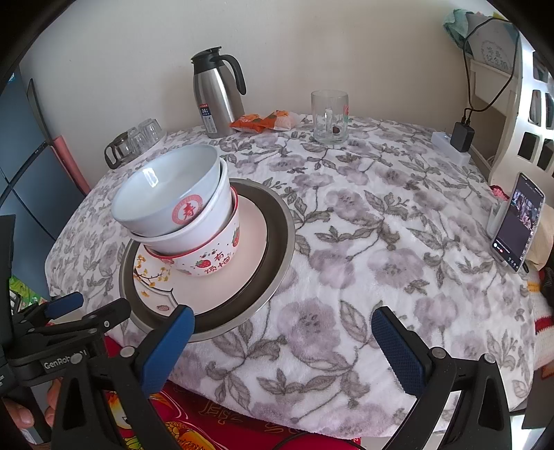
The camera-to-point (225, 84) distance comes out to 436 mm.
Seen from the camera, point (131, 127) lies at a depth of 701 mm.
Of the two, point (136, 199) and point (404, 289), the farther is point (404, 289).
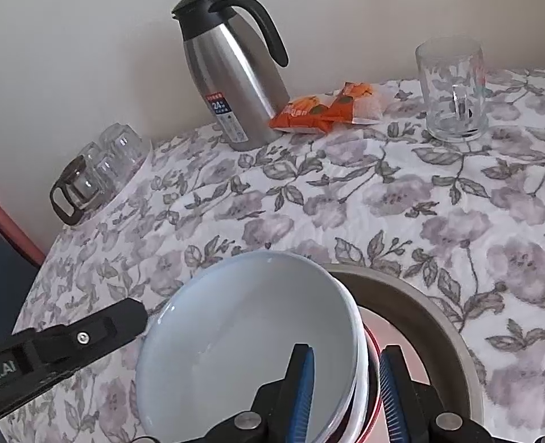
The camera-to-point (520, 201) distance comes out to 286 mm.
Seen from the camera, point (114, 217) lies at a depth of 654 mm.
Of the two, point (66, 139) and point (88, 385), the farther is point (66, 139).
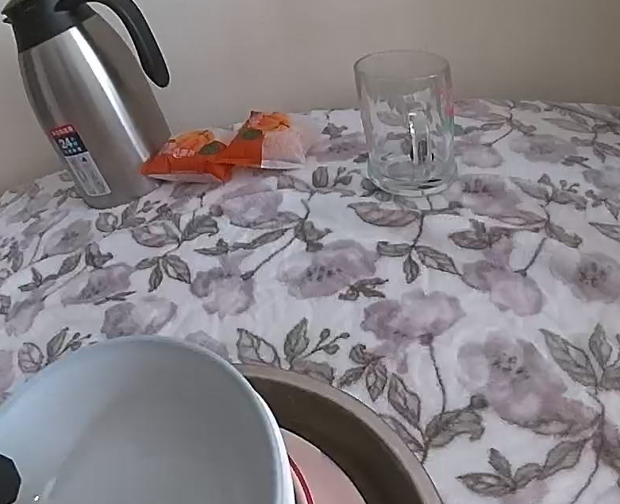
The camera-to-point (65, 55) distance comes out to 425 mm.
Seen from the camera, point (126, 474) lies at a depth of 139 mm.
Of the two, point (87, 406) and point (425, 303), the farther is point (425, 303).
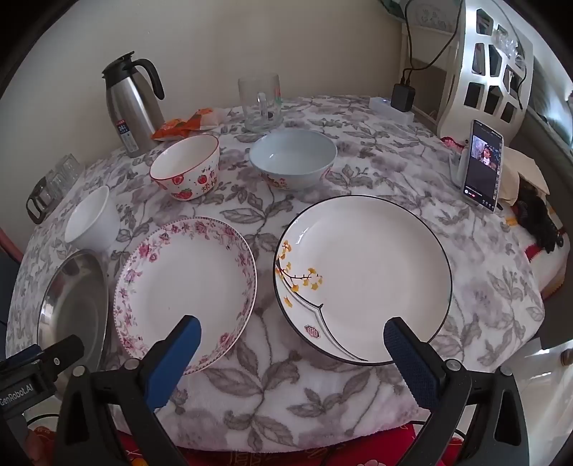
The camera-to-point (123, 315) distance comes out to 191 mm.
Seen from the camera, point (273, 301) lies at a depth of 213 mm.
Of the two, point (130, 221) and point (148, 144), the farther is point (148, 144).
